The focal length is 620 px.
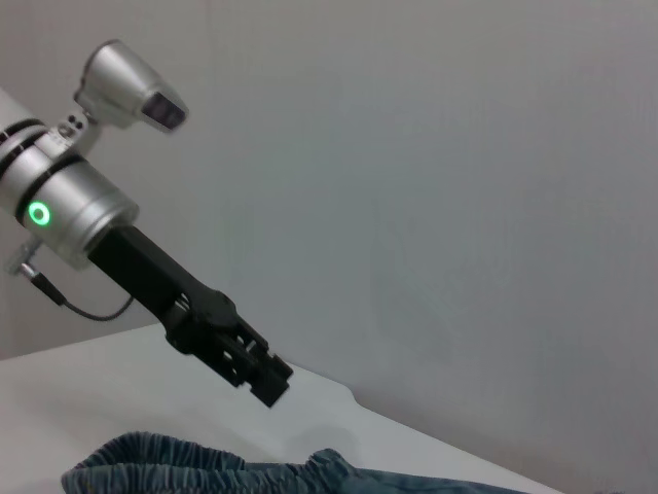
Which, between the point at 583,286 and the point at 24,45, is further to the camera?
the point at 24,45

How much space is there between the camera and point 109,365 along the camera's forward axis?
75.5 cm

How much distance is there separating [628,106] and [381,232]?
0.243 metres

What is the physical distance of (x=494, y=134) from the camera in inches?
19.22

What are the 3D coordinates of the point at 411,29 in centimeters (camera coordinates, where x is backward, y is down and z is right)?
(-52.7, -18.4, 6.4)

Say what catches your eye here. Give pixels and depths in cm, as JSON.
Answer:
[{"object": "shorts", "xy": [195, 474], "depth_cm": 42.2}]

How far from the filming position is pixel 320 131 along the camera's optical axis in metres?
0.623

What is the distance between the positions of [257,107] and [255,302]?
229 millimetres

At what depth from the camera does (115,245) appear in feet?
1.382

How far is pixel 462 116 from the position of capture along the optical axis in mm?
506

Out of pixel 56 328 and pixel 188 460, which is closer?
pixel 188 460

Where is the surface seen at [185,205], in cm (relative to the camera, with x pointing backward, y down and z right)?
(-82.1, -5.7, -19.8)

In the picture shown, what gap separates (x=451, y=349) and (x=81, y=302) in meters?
0.814

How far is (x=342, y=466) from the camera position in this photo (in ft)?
1.448

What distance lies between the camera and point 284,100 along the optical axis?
65.1cm

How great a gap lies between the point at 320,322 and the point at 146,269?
0.283 m

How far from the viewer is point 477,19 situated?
1.583ft
